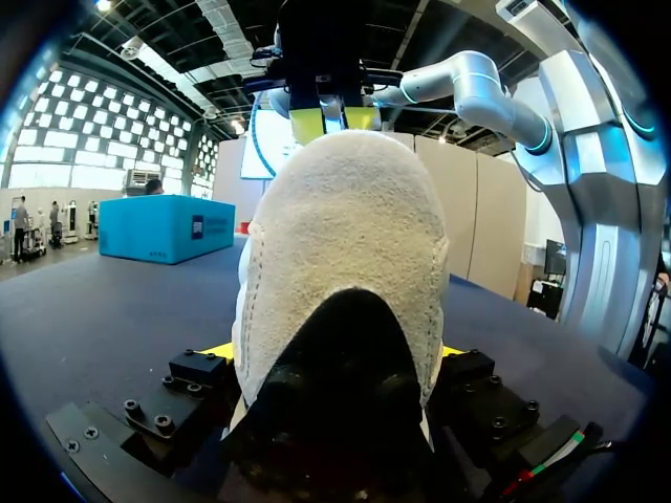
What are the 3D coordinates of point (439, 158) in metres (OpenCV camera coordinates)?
(1.141, -1.051, 2.018)

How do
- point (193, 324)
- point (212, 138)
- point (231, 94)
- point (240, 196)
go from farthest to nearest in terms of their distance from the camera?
point (212, 138), point (231, 94), point (240, 196), point (193, 324)

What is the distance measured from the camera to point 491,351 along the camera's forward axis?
0.500 ft

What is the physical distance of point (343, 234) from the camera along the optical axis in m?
0.064

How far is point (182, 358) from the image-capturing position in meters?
0.061

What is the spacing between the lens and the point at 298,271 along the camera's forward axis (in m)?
0.062

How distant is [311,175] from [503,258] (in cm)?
294.5

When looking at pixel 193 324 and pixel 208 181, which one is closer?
pixel 193 324

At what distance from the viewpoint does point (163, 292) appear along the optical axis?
219 millimetres

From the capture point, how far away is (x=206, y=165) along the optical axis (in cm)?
517.8

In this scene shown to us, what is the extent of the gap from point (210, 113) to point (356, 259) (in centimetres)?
665.5

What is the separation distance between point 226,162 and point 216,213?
194.2 cm

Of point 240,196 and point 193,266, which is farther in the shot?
point 240,196

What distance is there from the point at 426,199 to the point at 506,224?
2.908 m

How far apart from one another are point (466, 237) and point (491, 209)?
507 mm

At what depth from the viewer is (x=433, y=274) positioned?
63 millimetres

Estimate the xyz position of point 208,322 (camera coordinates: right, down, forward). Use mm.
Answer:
(-117, 61, 177)

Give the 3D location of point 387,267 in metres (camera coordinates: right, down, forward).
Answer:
(0.015, 0.003, 0.062)

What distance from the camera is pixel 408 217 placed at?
6.6 centimetres

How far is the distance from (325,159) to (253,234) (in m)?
0.033

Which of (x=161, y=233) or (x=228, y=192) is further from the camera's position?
(x=228, y=192)

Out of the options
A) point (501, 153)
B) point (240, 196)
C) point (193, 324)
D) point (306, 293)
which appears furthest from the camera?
point (501, 153)

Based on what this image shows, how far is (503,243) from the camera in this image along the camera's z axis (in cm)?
211.0
